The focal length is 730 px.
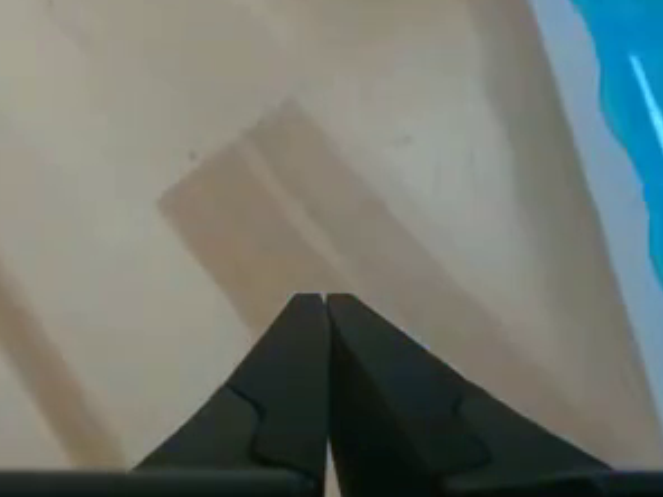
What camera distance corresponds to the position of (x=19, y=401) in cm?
14.6

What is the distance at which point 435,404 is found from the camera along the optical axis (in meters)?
0.073

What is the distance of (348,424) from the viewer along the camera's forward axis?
0.088 meters

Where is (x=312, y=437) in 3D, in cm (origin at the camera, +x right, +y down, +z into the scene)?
(-0.2, 1.7, 6.6)

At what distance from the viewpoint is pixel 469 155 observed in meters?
0.157

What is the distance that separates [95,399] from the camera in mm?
146

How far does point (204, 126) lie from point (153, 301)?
3.9 cm

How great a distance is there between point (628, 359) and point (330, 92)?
0.081 m

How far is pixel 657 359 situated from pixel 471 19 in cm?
8.0

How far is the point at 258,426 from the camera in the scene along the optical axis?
0.066 meters

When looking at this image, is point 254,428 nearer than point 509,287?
Yes

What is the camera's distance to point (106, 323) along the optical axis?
0.489ft

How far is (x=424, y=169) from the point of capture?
0.156m

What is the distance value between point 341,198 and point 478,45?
1.80 inches

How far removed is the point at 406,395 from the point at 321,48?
105 millimetres

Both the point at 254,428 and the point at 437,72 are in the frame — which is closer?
the point at 254,428

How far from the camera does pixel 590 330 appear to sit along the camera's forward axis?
0.152m

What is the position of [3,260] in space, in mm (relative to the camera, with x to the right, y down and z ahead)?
(-70, 3, 150)

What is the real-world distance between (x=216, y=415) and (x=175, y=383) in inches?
3.26

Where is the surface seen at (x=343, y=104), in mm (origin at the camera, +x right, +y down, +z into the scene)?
(2, -31, 158)
